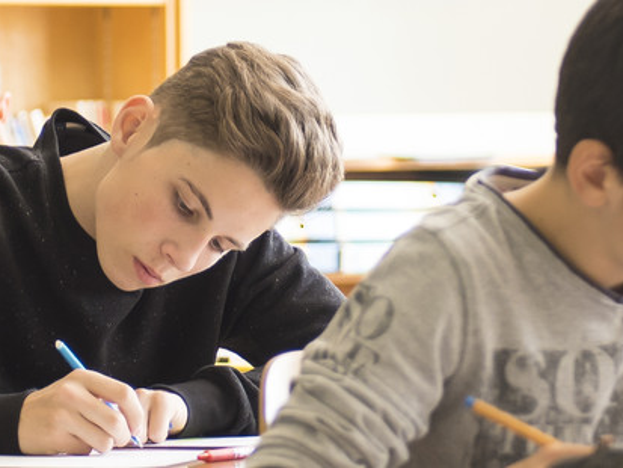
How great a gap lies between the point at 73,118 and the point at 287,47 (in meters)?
2.56

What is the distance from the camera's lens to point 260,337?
6.67ft

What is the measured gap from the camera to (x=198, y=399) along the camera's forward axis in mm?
1783

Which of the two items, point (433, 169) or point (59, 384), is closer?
point (59, 384)

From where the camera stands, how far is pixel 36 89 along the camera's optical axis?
448cm

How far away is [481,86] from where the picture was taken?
4.81 m

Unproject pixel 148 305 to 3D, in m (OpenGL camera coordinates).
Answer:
(-0.19, -0.08, -1.98)

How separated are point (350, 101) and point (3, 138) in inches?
71.5

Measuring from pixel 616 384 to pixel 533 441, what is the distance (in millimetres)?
90

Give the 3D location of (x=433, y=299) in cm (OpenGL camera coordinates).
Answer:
(7, -4, -101)

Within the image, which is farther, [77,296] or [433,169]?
[433,169]

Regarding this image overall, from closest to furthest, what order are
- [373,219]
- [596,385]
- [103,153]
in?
[596,385], [103,153], [373,219]

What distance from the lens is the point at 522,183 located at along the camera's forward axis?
1.17 m

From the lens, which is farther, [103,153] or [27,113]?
[27,113]

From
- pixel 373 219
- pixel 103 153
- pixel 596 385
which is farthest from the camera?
pixel 373 219

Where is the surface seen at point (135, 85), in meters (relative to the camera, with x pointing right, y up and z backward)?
(-0.46, 0.38, -4.42)

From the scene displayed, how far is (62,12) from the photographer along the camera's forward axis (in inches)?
177

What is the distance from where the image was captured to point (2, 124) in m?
3.10

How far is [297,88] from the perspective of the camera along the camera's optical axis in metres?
1.84

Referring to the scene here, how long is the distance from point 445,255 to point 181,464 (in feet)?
1.80

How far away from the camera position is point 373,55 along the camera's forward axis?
4.74m

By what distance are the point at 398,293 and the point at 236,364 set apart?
1321mm

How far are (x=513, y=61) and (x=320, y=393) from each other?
13.0 ft
